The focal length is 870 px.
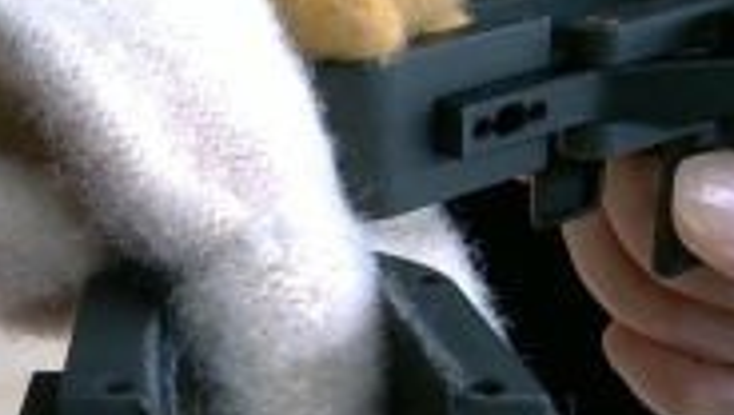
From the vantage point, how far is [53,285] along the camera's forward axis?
97 mm

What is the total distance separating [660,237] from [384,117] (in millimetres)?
70

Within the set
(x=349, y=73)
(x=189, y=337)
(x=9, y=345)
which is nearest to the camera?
(x=189, y=337)

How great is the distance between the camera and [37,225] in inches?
3.59

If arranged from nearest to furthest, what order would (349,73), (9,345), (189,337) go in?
(189,337)
(349,73)
(9,345)

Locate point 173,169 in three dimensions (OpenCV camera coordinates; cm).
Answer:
(-2.0, -0.4, 8.6)

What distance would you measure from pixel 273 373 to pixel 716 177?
94 millimetres

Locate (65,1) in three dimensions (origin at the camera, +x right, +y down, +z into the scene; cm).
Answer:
(-3.7, -2.5, 10.3)

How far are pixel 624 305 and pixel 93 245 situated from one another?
13.6 cm

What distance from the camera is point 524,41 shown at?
13.7 cm

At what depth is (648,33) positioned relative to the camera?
14.0cm

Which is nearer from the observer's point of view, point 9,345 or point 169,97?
point 169,97

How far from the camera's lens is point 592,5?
172 mm

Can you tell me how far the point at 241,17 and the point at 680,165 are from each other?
8.9cm

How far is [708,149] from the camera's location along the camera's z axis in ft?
0.513

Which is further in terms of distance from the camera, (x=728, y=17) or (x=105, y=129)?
(x=728, y=17)

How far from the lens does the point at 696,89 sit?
0.454 feet

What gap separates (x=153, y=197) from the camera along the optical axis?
0.280ft

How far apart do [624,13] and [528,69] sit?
0.018 meters

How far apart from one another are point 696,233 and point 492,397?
9.2 cm

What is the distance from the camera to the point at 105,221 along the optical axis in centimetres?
9.1

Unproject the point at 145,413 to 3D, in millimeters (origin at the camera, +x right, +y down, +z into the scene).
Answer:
(-19, 17, 71)
